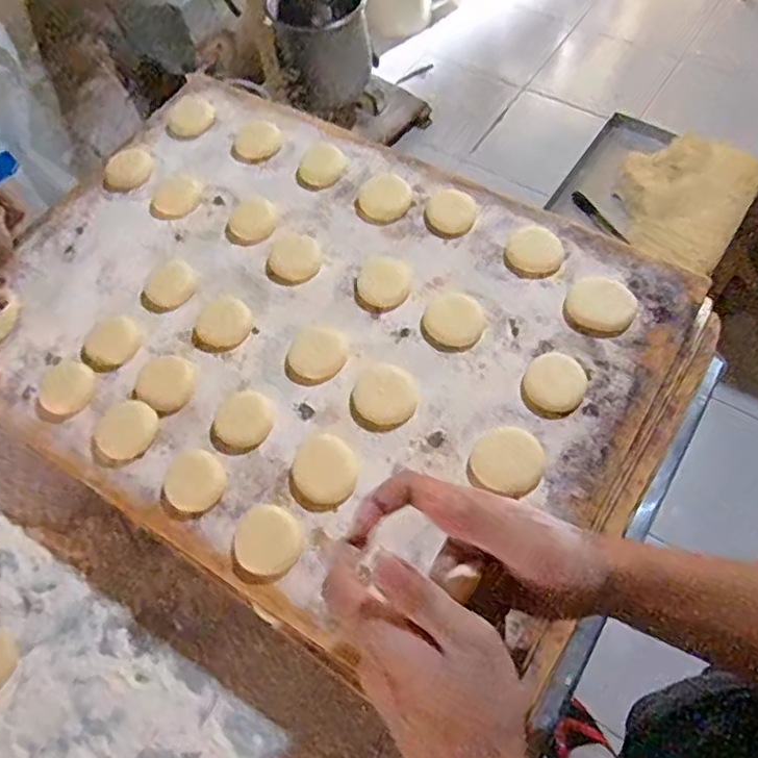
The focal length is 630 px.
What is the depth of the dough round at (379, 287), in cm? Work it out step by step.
Opposite edges: (354, 283), (412, 283)
Actual size ≈ 5.3 cm
Size in pixels = 412 − 354 = 58 px
Depth = focal length × actual size / size in pixels = 630 × 5.3 / 58 = 57.6 cm
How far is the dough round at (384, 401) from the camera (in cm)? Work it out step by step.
Opposite edges: (350, 397), (419, 397)
Actual size ≈ 5.7 cm
Size in pixels = 419 − 350 = 69 px
Depth = focal length × actual size / size in pixels = 630 × 5.7 / 69 = 52.0 cm
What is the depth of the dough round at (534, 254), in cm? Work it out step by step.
Opposite edges: (504, 251), (564, 251)
Actual size ≈ 5.5 cm
Size in pixels = 564 − 504 = 60 px
Depth = focal length × actual size / size in pixels = 630 × 5.5 / 60 = 57.8 cm
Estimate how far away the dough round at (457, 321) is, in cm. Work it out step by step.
Opposite edges: (421, 321), (487, 321)
Actual size ≈ 5.7 cm
Size in pixels = 487 − 421 = 66 px
Depth = focal length × actual size / size in pixels = 630 × 5.7 / 66 = 54.4 cm
